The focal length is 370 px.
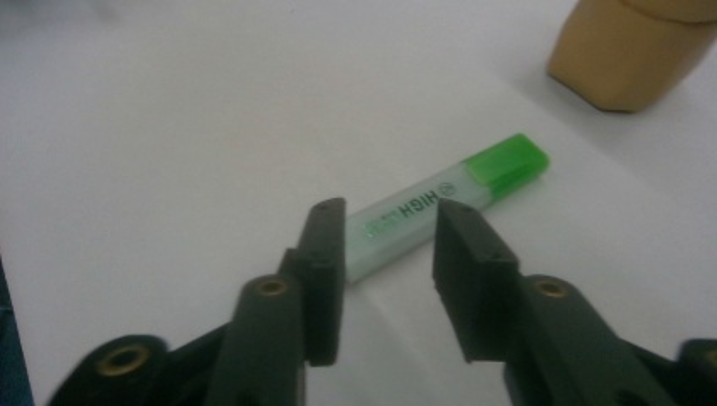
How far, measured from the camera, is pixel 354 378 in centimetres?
13.6

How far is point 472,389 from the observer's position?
13.6 cm

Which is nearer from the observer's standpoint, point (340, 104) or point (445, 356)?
point (445, 356)

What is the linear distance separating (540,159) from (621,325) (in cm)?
8.0

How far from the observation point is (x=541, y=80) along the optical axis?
23.0 cm

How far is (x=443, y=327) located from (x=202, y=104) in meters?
0.18

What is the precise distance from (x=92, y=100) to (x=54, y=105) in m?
0.02

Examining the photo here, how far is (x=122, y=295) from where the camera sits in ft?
0.49

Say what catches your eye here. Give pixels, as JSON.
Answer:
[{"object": "green-capped highlighter", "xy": [432, 210]}]

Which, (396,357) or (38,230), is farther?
(38,230)

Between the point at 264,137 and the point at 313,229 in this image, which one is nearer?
the point at 313,229

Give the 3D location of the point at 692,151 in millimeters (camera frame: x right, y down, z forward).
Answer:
(186, -29, 203)

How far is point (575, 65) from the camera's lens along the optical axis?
0.685 feet

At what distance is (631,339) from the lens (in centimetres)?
14.6

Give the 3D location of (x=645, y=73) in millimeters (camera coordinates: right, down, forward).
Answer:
(147, -66, 186)

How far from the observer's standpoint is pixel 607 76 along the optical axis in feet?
0.65

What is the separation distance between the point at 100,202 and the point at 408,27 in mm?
216

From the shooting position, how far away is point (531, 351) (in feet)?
0.20
